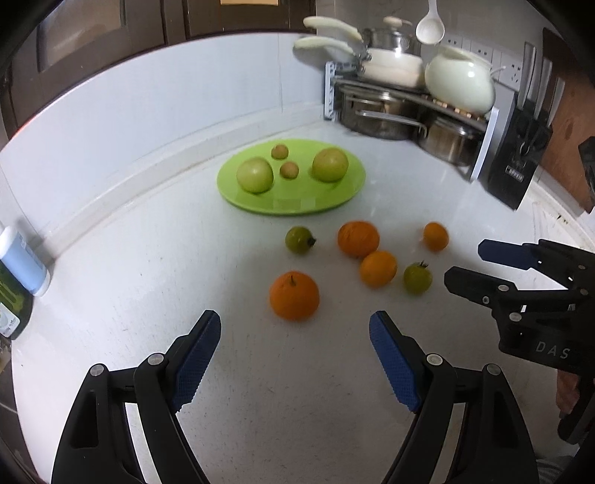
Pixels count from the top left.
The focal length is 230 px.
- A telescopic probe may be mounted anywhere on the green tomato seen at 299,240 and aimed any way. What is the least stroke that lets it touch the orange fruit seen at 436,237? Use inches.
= 5
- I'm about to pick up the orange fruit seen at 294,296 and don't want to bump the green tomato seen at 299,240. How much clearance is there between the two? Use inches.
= 2
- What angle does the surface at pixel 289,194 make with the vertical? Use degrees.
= 86
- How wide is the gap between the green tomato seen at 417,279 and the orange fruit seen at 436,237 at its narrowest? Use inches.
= 2
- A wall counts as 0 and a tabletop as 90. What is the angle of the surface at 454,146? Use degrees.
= 4
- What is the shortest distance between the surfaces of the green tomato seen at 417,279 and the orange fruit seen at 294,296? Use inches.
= 3
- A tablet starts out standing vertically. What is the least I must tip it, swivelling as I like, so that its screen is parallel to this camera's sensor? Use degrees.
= 47
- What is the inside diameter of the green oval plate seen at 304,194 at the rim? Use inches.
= 8
